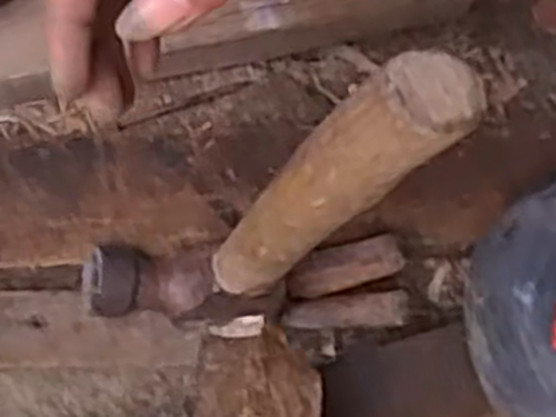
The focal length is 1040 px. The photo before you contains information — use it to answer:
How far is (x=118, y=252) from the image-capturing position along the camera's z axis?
0.435m

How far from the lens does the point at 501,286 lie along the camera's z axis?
0.428 m

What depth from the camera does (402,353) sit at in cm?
44.8

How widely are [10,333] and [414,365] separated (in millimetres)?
170

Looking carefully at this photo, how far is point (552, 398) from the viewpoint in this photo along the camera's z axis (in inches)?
16.32

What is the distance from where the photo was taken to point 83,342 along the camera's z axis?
0.451 metres

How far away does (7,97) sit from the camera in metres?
0.487

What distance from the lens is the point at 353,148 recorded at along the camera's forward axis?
0.297 m

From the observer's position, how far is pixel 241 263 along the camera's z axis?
0.399m

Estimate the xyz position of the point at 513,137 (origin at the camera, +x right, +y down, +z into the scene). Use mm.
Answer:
(107, -34, 517)

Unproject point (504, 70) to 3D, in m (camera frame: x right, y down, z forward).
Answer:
(0.117, -0.074, 0.588)

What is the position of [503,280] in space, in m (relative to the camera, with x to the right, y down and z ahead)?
(0.084, 0.027, 0.429)

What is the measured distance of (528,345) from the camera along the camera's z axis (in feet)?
1.358
